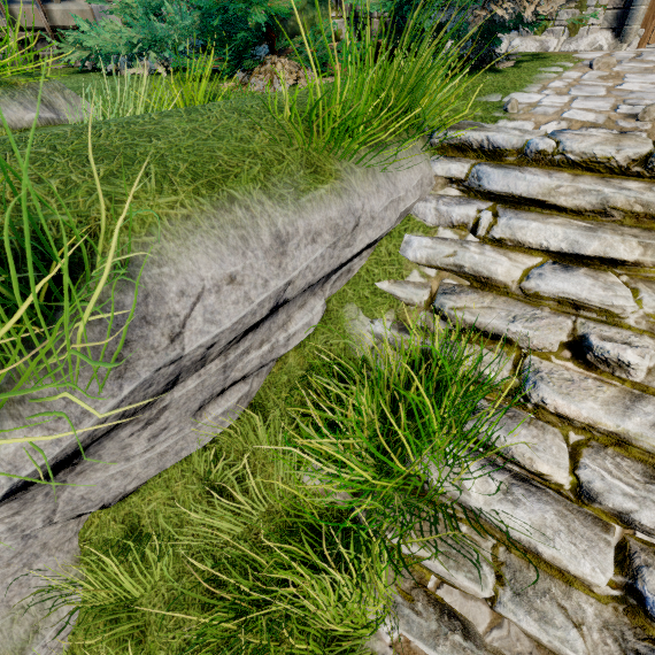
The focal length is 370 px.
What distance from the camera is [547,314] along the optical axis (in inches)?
95.6

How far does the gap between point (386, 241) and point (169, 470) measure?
2247 mm

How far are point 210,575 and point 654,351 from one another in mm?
2869

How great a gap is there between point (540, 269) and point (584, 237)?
334 mm

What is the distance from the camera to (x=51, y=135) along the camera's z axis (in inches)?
68.9

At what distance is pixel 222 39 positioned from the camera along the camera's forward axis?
3.87 metres

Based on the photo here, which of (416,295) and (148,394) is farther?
(416,295)

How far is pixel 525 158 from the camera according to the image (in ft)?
9.55

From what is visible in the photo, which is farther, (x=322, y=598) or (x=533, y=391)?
(x=533, y=391)

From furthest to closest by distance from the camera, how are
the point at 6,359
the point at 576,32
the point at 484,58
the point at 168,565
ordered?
the point at 576,32, the point at 484,58, the point at 168,565, the point at 6,359

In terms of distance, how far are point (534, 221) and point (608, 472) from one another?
1660 millimetres

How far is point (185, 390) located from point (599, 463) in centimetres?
220

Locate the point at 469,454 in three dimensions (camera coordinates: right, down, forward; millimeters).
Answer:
(756, 678, 1972)

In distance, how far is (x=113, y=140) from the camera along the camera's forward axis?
1.78 meters

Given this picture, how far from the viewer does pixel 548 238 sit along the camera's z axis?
254cm

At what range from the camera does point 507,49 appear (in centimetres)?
525

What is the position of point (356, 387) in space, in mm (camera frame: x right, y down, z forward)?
(148, 308, 1884)

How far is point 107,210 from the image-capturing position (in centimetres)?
135

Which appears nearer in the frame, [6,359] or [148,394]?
[6,359]

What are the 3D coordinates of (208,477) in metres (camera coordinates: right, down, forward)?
(-0.72, 0.90, 2.20)

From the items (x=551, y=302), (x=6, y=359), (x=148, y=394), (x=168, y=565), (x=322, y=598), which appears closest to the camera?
(x=6, y=359)

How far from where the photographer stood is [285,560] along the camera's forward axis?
5.96ft

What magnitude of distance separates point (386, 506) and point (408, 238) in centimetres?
192
